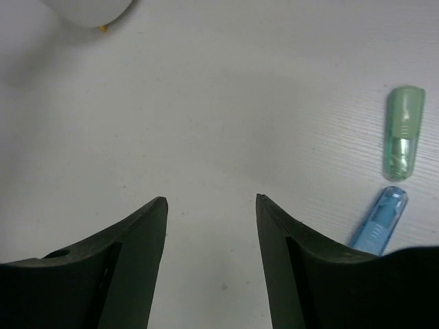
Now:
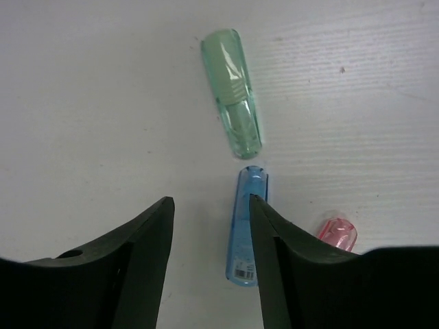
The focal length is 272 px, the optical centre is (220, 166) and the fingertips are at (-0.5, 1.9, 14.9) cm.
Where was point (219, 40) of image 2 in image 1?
[405, 92]
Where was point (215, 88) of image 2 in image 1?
[390, 124]
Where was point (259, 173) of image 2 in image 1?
[400, 194]
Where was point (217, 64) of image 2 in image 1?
[396, 107]
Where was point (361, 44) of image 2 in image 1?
out of view
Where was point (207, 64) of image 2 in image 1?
[389, 105]
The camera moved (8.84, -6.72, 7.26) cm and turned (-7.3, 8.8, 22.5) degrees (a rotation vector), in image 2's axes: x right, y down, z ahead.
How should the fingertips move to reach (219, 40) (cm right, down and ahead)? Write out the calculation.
Same point in image 1: (405, 92)
Lens distortion: small
With the camera's turn undone = (405, 92) rotated by (7.3, -8.8, -22.5) degrees = (312, 4)
Shift in x = 312 - 219 = 93 px
Pixels from centre = 312 - 220 = 92 px
Depth = (focal length · move right - pixels from centre · move ahead) / shift = (272 · 8.84 - 92 · 7.26) / 93 = (2404.48 - 667.92) / 93 = 1736.56 / 93 = 18.7 cm
Right of the camera = (x - centre x) · depth / focal length = (219 - 220) · 18.7 / 272 = -0.1 cm
Down from the camera = (y - centre y) · depth / focal length = (40 - 166) · 18.7 / 272 = -8.7 cm
From the fingertips = (right, down, depth) - fingertips = (-0.1, -8.7, 18.7) - (-0.5, 1.9, 14.9) = (0.4, -10.6, 3.8) cm
If I closed now, would that point be between the fingertips? no
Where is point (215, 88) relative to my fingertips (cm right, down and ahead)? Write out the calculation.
Same point in image 1: (390, 124)
Lens distortion: small
With the camera's turn undone = (390, 124) rotated by (7.3, -8.8, -22.5) degrees = (309, 40)
Shift in x = 309 - 215 = 94 px
Pixels from centre = 309 - 220 = 89 px
Depth = (focal length · move right - pixels from centre · move ahead) / shift = (272 · 8.84 - 89 · 7.26) / 94 = (2404.48 - 646.14) / 94 = 1758.34 / 94 = 18.7 cm
Right of the camera = (x - centre x) · depth / focal length = (215 - 220) · 18.7 / 272 = -0.3 cm
Down from the camera = (y - centre y) · depth / focal length = (88 - 166) · 18.7 / 272 = -5.4 cm
From the fingertips = (right, down, depth) - fingertips = (-0.3, -5.4, 18.7) - (-0.5, 1.9, 14.9) = (0.2, -7.3, 3.8) cm
If I closed now, would that point be between the fingertips? no
